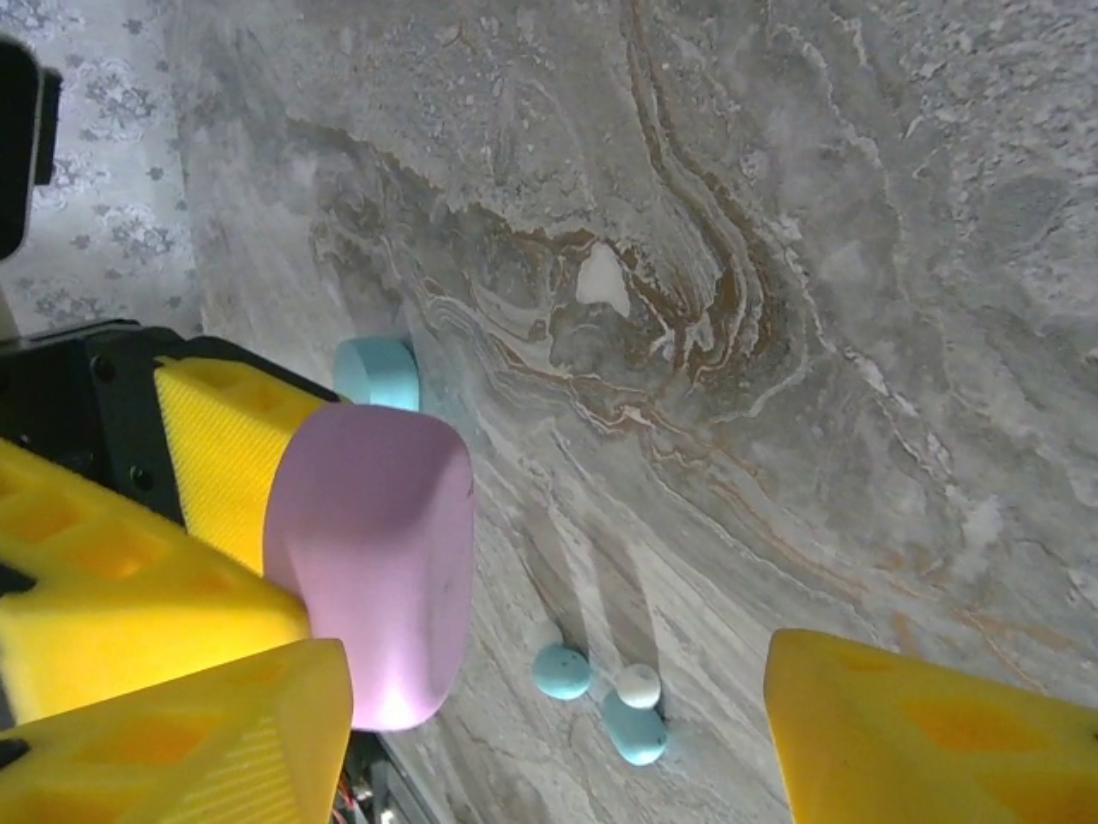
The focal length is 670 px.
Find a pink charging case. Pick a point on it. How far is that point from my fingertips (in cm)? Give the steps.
Where the fingertips would meet: at (558, 666), depth ≈ 9.3 cm
Pink charging case: at (368, 527), depth ≈ 9.9 cm
Forward = object depth - fingertip depth = 9.9 - 9.3 = 0.6 cm
Right of the fingertips ≈ -2.8 cm
Down from the fingertips ≈ -1.8 cm
Straight-line distance = √(forward² + right² + down²) = √(0.6² + (-2.8)² + (-1.8)²) = 3.4 cm
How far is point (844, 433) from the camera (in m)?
0.134
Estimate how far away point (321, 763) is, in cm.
8.3
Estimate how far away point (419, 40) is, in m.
0.231
